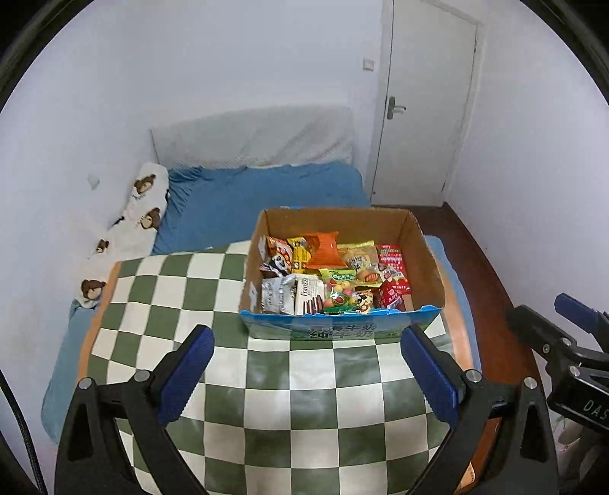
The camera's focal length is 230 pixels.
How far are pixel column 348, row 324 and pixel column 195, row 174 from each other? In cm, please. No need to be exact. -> 158 cm.
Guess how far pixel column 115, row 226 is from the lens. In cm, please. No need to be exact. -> 98 cm.
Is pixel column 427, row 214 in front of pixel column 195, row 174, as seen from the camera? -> Nope.
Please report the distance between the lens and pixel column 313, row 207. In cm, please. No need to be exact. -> 48 cm.
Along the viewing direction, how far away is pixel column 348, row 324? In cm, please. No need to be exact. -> 35 cm.
